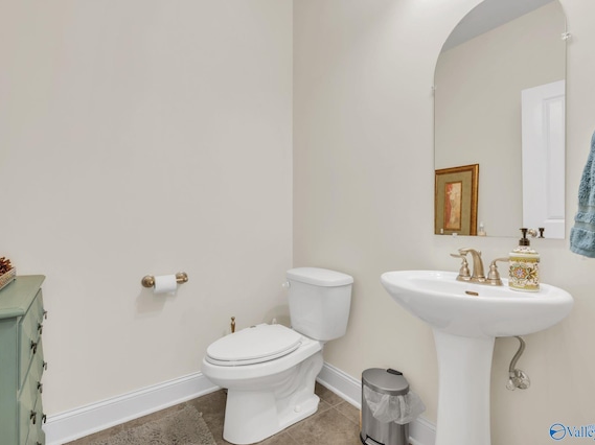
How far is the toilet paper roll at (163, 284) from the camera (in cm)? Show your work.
Edge pixels: (154, 284), (177, 284)
Real span ≈ 13.0 cm
Apparent span = 177 − 154 = 23 px
Focal length ≈ 310 px
Depth = focal length × real span ÷ apparent span = 310 × 13.0 ÷ 23 = 175.2 cm
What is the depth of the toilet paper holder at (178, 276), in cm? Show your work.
Edge pixels: (140, 282), (188, 278)
Real span ≈ 26.5 cm
Apparent span = √((188 − 140)² + (282 − 278)²) = 48 px
Depth = focal length × real span ÷ apparent span = 310 × 26.5 ÷ 48 = 171.1 cm
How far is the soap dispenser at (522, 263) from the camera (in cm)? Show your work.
Edge pixels: (524, 227), (524, 291)
Real span ≈ 21.4 cm
Apparent span = 291 − 227 = 64 px
Depth = focal length × real span ÷ apparent span = 310 × 21.4 ÷ 64 = 103.7 cm
